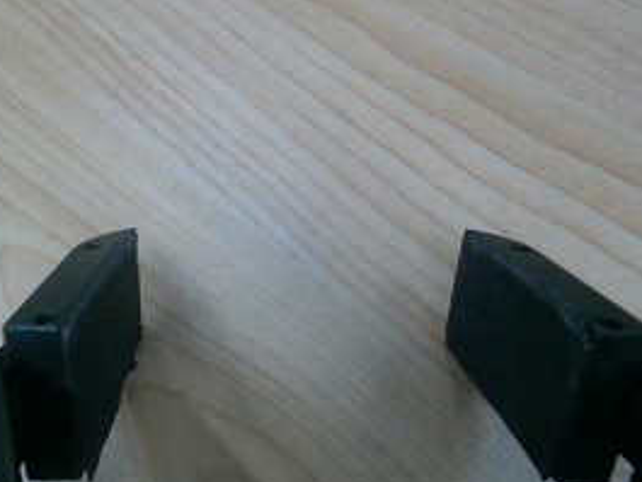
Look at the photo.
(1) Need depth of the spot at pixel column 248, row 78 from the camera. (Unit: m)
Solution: 0.144 meters from the camera.
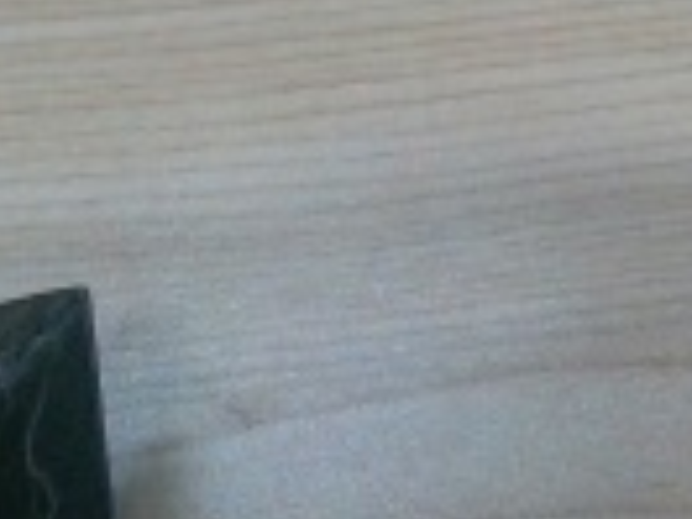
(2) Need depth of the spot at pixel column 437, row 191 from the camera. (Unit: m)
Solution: 0.117 meters from the camera.
